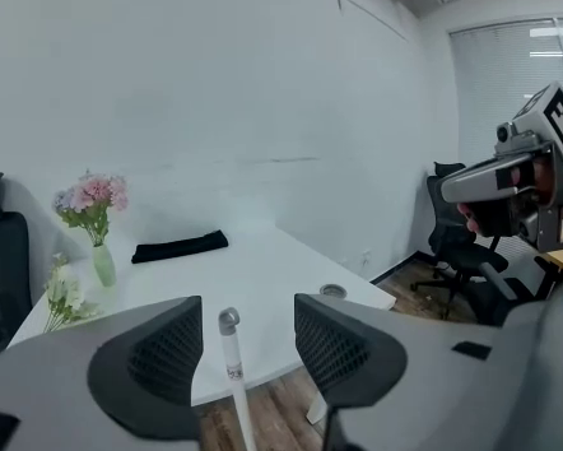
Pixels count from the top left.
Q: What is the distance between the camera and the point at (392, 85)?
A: Roughly 110.2 centimetres
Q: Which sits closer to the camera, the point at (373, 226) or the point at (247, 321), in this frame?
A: The point at (247, 321)
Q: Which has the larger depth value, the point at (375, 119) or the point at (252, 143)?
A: The point at (375, 119)
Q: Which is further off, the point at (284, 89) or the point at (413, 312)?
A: The point at (413, 312)
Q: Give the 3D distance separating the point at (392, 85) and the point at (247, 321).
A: Roughly 164.7 centimetres
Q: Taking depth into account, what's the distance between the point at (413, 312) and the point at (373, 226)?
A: Roughly 76.7 centimetres
